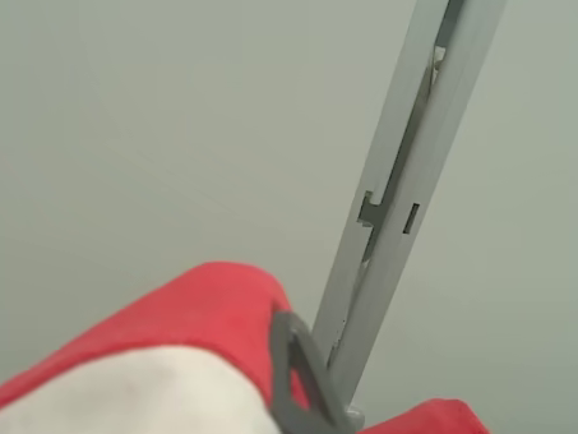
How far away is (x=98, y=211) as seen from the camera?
2.051 ft

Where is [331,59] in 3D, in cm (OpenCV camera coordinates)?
(4.0, -15.3, 63.3)

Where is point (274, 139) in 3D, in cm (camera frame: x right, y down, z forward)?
(-1.5, -7.7, 64.5)

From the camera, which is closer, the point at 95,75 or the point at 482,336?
the point at 95,75

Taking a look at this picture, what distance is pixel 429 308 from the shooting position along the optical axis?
29.09 inches

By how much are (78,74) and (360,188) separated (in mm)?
307

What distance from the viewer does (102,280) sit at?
2.122 feet

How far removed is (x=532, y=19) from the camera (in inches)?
25.85

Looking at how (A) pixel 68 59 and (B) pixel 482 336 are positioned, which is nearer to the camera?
(A) pixel 68 59

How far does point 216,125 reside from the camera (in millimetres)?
627

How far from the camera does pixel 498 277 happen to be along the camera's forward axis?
744mm

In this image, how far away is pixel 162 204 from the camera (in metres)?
0.637

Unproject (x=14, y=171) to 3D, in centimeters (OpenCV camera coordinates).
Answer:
(-26.8, -4.4, 59.6)

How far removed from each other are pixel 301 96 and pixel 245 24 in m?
0.087

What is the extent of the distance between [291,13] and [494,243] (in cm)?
34.1

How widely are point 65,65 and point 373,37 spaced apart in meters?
0.296

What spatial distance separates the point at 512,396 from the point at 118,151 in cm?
57.1

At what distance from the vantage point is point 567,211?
73.2 centimetres

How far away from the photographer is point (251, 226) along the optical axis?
2.183 ft

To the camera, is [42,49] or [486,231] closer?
[42,49]

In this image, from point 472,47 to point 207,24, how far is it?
0.266 m
